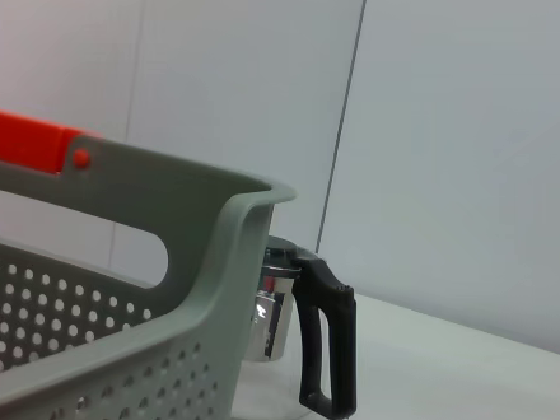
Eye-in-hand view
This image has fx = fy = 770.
Give me the range from the camera to the spot at <251, 279>. 28.9 centimetres from the camera.
Give me the range from the camera to the spot at <125, 334>. 21.8 centimetres from the camera.
Give me the range from the camera to the spot at <355, 133>. 92.7 centimetres from the camera.
